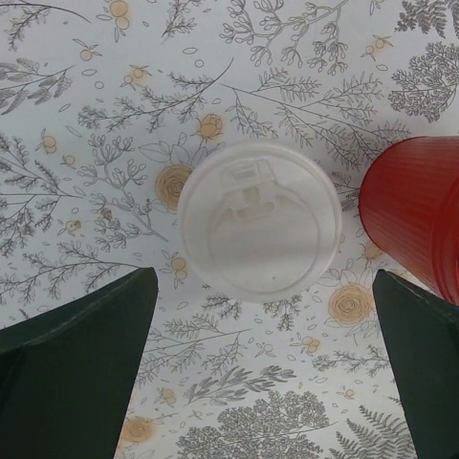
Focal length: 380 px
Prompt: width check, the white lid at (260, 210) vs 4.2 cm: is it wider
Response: Yes.

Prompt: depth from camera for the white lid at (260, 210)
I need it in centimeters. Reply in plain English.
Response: The estimated depth of the white lid at (260, 210) from the camera is 19.0 cm.

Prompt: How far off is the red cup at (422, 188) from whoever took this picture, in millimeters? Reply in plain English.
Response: From the viewpoint of this photo, the red cup at (422, 188) is 212 mm away.

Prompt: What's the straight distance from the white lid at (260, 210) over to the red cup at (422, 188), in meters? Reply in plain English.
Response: Measured in 3D, the distance from the white lid at (260, 210) to the red cup at (422, 188) is 0.095 m.

